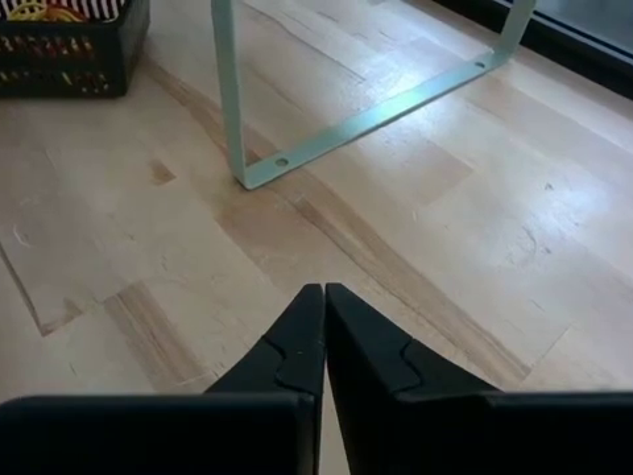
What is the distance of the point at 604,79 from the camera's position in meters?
0.30

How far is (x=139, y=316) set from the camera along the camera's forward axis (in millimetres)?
174

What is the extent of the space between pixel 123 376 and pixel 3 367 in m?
0.05

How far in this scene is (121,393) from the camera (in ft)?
0.51

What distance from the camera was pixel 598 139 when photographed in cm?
26.6

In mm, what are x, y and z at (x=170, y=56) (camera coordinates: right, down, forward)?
(-100, -125, 287)

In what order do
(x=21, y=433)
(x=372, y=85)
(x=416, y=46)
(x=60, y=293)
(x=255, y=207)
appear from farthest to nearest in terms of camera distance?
1. (x=416, y=46)
2. (x=372, y=85)
3. (x=255, y=207)
4. (x=60, y=293)
5. (x=21, y=433)

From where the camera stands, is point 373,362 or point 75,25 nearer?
point 373,362

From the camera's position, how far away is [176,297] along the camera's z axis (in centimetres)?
18.1

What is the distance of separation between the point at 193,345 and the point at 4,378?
7.1cm

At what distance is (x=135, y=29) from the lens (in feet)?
0.85

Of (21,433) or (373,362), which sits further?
(373,362)

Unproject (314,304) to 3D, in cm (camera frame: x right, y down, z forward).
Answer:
(-0.1, 1.4, 9.2)

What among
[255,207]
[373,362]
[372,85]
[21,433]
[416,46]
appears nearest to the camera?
[21,433]

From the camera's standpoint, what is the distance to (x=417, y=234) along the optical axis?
21.2 centimetres

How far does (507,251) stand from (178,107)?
200mm

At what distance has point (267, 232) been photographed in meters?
0.20

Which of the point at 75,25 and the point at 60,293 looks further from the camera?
the point at 75,25

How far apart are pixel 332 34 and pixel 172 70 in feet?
0.40

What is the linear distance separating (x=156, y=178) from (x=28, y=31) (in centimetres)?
10.3

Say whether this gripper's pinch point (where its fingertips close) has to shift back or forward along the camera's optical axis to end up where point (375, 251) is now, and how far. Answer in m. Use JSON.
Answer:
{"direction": "forward", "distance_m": 0.094}

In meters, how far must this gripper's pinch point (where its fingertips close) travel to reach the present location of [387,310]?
0.08

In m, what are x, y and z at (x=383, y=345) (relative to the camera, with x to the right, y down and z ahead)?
(0.011, 0.018, 0.074)

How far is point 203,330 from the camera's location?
0.17m

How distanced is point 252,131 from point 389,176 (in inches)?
3.27

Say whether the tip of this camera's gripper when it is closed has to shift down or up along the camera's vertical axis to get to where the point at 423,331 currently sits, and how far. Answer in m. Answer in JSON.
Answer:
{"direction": "down", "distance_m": 0.022}

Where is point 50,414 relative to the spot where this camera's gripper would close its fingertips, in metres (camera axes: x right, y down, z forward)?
(-0.025, -0.003, -0.077)
